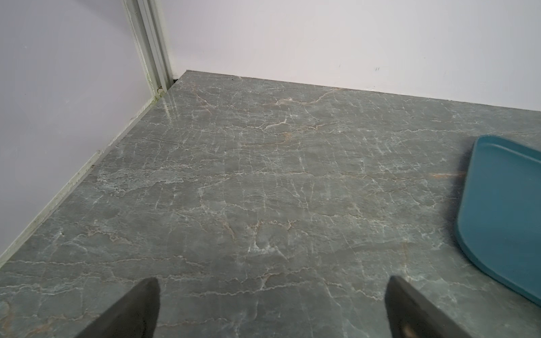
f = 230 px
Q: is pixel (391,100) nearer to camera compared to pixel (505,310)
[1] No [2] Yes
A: 1
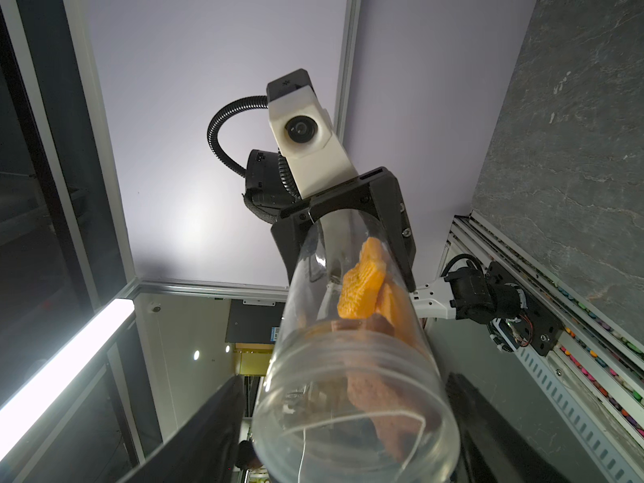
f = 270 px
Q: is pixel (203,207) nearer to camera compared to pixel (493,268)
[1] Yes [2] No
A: 2
